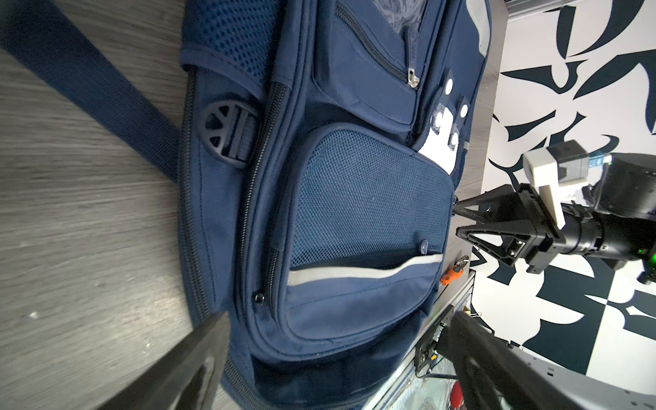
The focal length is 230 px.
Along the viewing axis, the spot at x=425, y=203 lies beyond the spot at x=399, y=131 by 2 inches.
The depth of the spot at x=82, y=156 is 5 inches.
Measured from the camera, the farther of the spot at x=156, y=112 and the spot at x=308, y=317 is the spot at x=308, y=317.
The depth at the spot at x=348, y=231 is 7 inches.
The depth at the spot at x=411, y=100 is 8 inches.
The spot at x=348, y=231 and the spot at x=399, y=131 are 4 inches apart.
